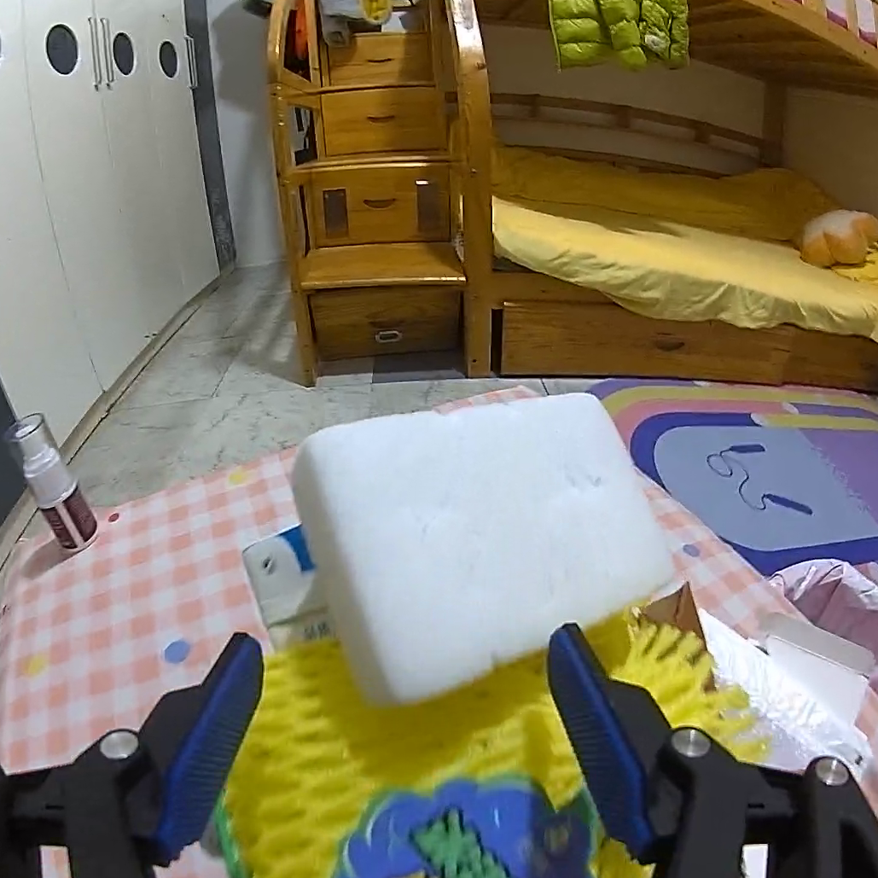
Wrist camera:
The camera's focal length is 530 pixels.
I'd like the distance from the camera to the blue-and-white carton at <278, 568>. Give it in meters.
0.167 m.
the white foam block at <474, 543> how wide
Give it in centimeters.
6.5 cm.
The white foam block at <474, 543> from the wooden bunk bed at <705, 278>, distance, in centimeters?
135.4 cm.
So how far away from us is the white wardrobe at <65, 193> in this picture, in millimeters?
970 mm.
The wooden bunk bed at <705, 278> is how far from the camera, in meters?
1.079 m.
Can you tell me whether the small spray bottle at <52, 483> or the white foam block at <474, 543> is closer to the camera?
The white foam block.
